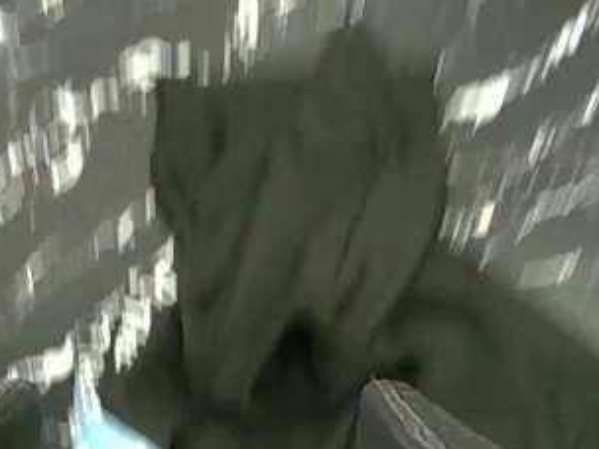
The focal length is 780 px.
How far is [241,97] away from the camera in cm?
44.4

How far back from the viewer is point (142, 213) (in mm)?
428

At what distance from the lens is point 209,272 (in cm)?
37.9

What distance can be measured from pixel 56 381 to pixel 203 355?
4.40 inches

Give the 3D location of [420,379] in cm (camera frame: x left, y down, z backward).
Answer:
(-5.4, 7.0, -35.0)

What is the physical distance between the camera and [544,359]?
36.0 centimetres

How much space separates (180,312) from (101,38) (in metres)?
0.211

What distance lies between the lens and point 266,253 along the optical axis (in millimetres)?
365

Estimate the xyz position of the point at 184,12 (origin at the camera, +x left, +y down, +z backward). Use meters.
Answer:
(0.071, -0.127, -0.480)

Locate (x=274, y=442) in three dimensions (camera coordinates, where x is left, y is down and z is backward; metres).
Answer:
(0.011, 0.098, -0.343)

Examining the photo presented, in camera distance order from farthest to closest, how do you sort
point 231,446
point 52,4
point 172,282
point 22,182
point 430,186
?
point 52,4, point 22,182, point 172,282, point 430,186, point 231,446

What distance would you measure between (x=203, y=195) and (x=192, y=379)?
119 millimetres

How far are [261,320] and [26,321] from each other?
0.491ft

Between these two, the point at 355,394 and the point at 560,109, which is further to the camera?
the point at 560,109

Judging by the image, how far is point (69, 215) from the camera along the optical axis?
0.433 meters

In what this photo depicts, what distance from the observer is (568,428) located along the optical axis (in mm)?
349

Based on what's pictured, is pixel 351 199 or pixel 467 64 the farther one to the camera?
pixel 467 64

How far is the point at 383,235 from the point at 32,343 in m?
0.197

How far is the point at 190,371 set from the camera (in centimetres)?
33.1

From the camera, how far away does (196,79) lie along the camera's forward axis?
0.459 meters

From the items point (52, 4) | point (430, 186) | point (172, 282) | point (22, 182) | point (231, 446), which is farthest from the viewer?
point (52, 4)

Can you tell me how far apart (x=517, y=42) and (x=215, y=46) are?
0.556 feet
